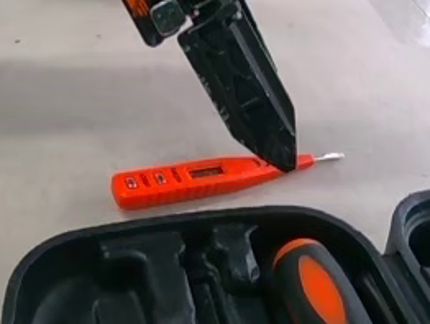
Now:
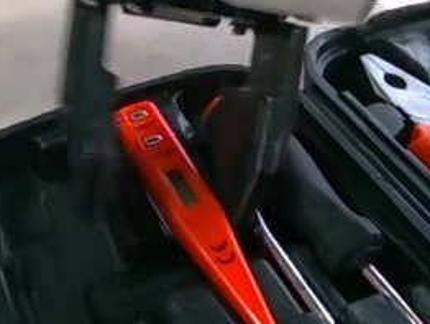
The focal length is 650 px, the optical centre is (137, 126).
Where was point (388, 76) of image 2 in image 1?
out of view
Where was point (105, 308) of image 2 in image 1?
out of view
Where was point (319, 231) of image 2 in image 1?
out of view
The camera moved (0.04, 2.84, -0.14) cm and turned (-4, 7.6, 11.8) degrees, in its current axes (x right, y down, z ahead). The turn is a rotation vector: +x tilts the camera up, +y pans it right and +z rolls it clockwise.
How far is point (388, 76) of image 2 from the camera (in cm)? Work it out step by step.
Match in image 1: out of view, so can't triangulate
Depth by eye ~ 27.1 cm
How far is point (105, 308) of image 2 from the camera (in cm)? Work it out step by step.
Match in image 1: out of view, so can't triangulate
Depth by eye ~ 19.9 cm
